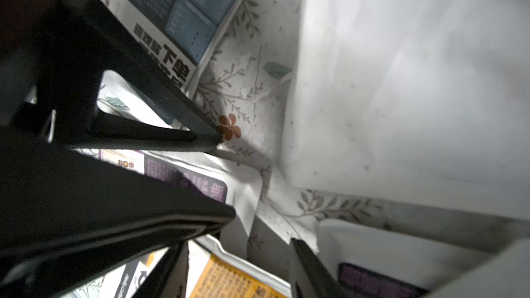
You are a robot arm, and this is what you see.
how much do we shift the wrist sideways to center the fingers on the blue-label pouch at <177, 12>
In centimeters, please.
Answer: left: 3.6 centimeters
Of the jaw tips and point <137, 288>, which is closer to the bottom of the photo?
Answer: point <137, 288>
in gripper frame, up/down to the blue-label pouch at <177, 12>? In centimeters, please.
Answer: up: 9.1 centimeters
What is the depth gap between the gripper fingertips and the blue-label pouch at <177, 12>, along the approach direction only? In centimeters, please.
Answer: 6.7 centimeters
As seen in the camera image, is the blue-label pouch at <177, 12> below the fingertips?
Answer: no
